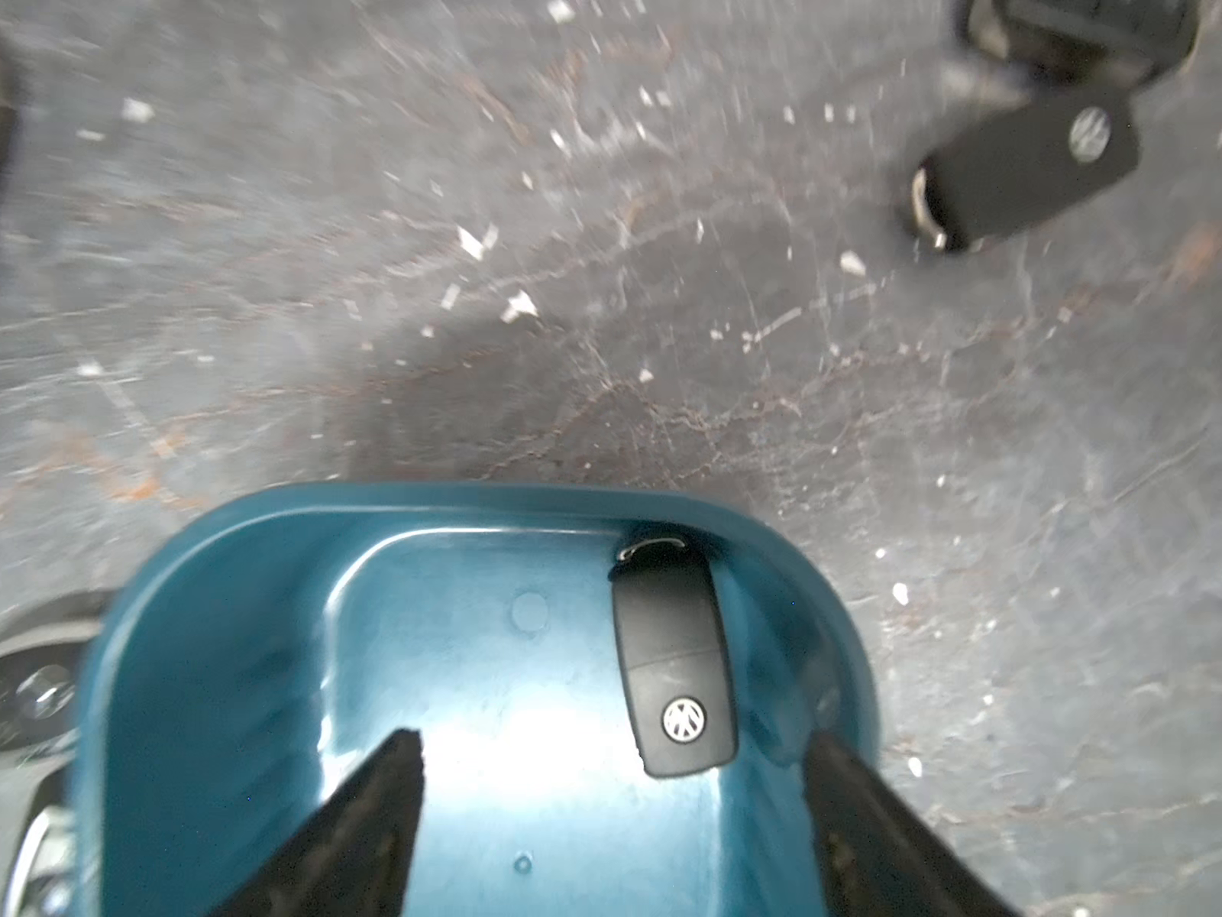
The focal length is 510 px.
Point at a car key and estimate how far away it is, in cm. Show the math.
Location: (675, 667)
Endpoints: (620, 665), (727, 647)
Size in the image = √((727 - 620)² + (665 - 647)²) = 109 px
Real size ≈ 3.2 cm
Depth = focal length · real size / size in the image = 510 · 3.2 / 109 = 15.0 cm
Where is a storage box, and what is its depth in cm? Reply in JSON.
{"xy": [470, 635], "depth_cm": 16.6}
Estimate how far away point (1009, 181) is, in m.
0.157
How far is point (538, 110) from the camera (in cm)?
16.5
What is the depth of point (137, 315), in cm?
16.2
